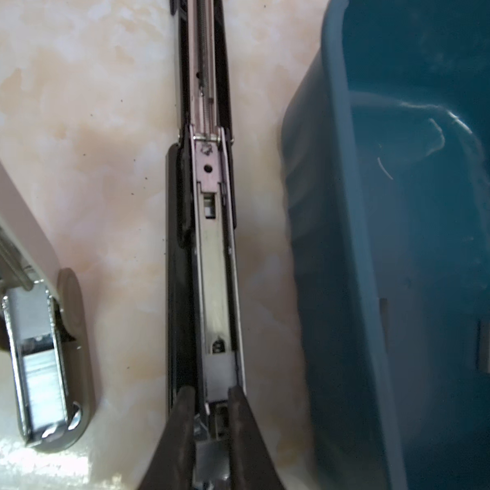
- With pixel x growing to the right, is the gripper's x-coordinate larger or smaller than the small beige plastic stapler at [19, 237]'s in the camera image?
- larger
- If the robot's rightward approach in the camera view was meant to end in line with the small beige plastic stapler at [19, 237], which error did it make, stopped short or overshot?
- overshot
